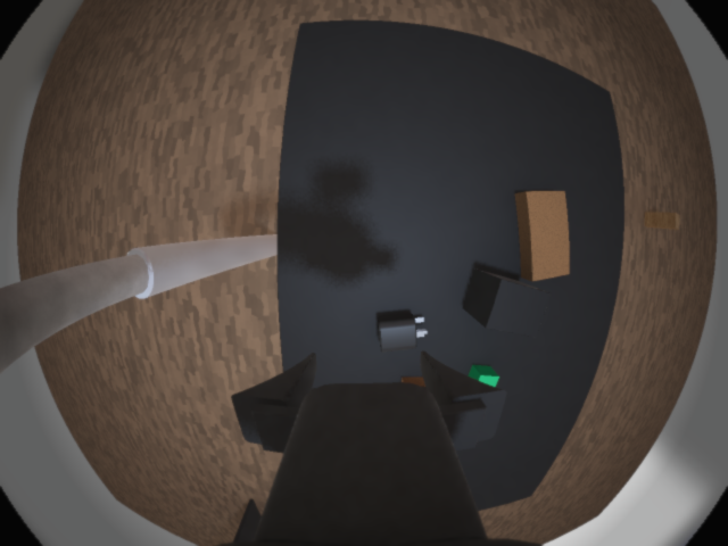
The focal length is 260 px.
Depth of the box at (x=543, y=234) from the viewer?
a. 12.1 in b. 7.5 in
a.

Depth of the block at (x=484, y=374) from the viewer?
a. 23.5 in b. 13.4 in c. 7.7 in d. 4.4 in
b.

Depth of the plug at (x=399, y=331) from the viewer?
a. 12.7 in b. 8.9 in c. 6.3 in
a.

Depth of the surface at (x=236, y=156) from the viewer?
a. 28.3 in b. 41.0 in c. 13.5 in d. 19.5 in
b.

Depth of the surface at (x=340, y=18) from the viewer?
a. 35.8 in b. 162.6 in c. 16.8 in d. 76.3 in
a.

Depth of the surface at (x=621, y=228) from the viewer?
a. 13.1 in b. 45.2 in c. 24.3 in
a.

